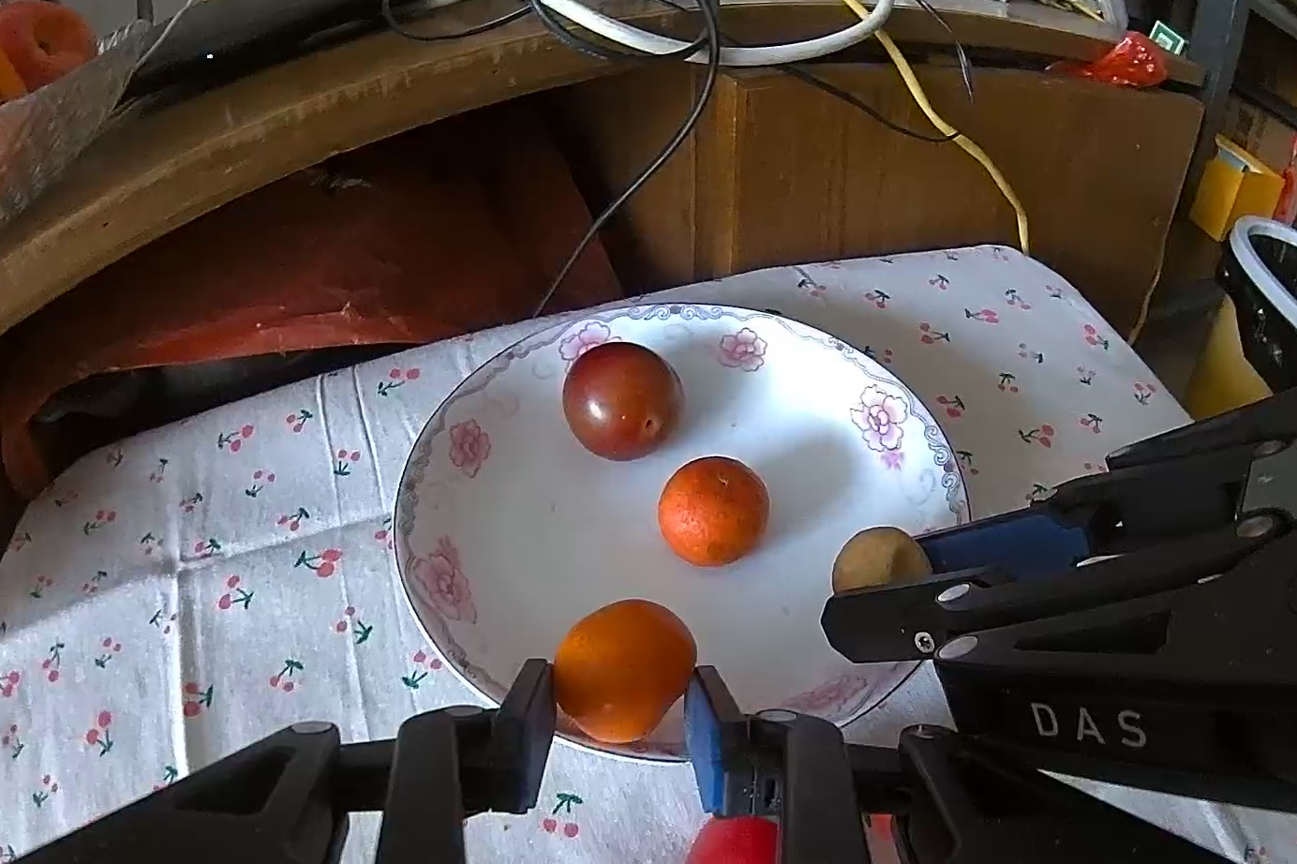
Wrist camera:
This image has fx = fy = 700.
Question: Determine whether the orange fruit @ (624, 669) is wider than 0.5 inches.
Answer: yes

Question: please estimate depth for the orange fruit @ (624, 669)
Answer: 14.2 centimeters

